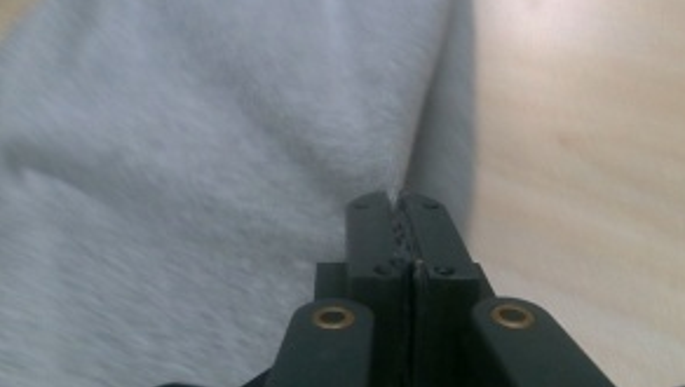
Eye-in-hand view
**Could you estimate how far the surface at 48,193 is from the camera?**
185 millimeters

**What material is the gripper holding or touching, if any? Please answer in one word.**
Fabric

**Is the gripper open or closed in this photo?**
The gripper is closed.

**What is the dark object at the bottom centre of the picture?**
A robotic gripper

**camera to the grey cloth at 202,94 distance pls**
195 millimeters

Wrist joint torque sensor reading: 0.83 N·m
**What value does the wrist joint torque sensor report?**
The wrist joint torque sensor reports 0.83 N·m.

